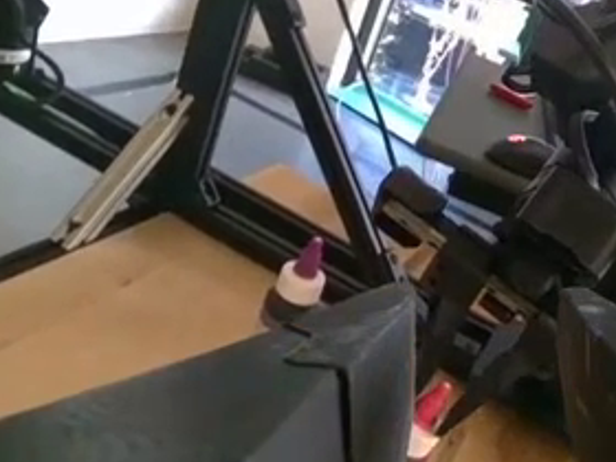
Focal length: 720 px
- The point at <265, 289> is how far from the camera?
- The depth is 59.2 centimeters.
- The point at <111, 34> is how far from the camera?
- The depth is 345.2 centimeters.
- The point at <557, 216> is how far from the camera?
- The depth is 35.5 centimeters.
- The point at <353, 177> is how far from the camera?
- The depth is 55.9 centimeters.
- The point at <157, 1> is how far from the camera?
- The depth is 355.6 centimeters.
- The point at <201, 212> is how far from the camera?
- The depth is 63.7 centimeters.
